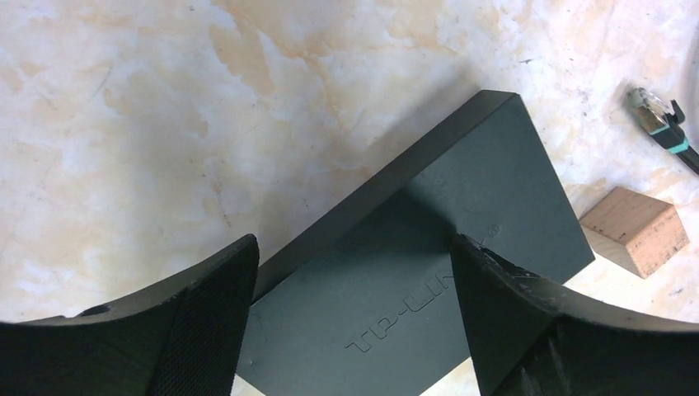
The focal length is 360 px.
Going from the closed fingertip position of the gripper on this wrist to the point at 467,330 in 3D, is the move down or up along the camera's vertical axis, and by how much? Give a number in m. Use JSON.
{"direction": "down", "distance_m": 0.028}

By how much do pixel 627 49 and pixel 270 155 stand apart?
174 millimetres

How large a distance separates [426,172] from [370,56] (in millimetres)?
52

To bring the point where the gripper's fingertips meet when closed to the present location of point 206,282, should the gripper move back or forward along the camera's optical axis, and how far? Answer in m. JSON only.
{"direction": "back", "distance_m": 0.053}

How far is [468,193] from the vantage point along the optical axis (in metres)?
0.143

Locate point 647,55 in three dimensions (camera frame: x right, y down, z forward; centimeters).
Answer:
(14.2, -6.9, 17.1)

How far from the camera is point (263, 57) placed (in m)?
0.133

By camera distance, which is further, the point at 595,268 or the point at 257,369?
the point at 595,268

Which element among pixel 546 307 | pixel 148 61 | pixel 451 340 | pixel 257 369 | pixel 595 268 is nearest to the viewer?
pixel 546 307

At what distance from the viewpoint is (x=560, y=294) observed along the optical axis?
85 millimetres

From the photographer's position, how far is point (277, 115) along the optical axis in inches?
5.55

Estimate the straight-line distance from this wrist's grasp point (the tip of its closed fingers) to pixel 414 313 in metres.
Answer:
0.041

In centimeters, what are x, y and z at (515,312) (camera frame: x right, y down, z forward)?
(4.1, 2.9, 9.0)

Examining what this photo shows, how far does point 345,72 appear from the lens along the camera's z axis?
14.1 centimetres

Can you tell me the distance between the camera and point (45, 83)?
12.0cm

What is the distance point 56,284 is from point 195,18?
0.391 feet

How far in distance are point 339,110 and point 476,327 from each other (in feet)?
0.315

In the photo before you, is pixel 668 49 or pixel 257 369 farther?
pixel 668 49

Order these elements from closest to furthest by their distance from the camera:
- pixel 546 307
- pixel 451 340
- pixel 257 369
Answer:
pixel 546 307, pixel 257 369, pixel 451 340

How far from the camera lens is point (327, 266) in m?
0.138

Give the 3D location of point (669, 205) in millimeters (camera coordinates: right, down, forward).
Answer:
(151, 4, 169)

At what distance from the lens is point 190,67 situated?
12.8cm

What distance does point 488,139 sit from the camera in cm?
13.7

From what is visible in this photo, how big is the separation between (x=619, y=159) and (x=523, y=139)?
0.088 metres

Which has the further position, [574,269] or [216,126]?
[574,269]

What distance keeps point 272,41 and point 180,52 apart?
3.3 cm

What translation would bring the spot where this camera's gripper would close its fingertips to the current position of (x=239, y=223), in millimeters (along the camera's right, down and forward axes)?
(-50, -9, 3)
